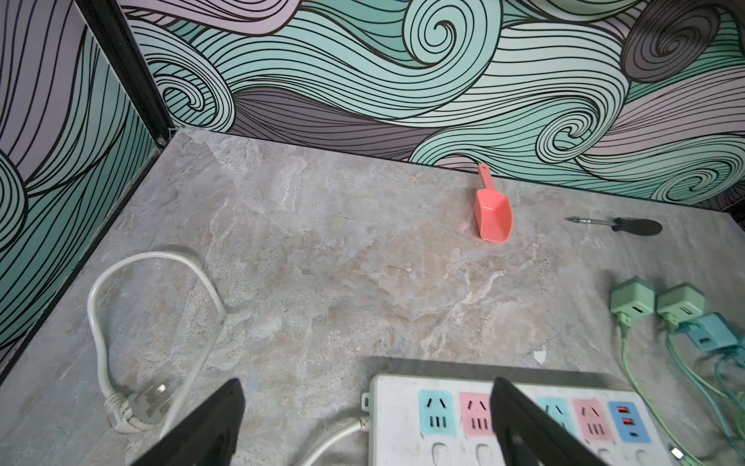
From the camera's view, can you rule out the white power strip being to the right of the plug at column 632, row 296? -> yes
Would a hand coming straight in from the right edge of the frame pass the white power strip's horizontal position before reaching the plug's? -> no
